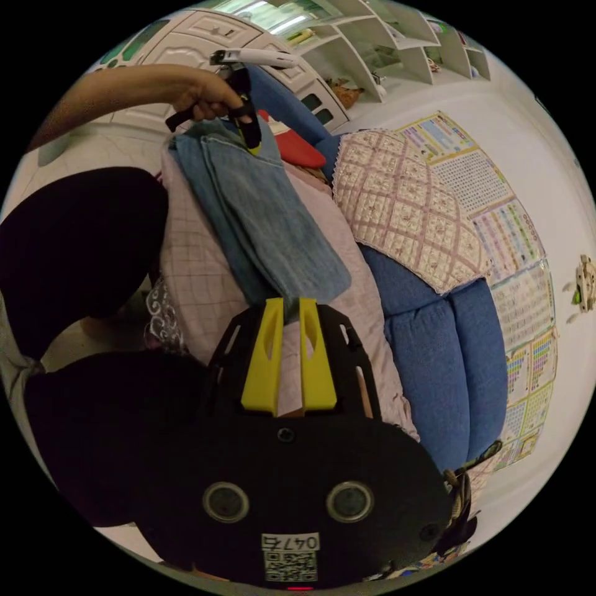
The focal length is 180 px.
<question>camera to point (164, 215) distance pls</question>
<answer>161 mm</answer>
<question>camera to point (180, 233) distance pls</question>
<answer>174 mm</answer>
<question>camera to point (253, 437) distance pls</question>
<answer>44 mm</answer>
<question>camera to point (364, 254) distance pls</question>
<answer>695 mm</answer>
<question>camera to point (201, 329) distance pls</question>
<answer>171 mm</answer>
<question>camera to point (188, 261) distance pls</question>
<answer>176 mm</answer>
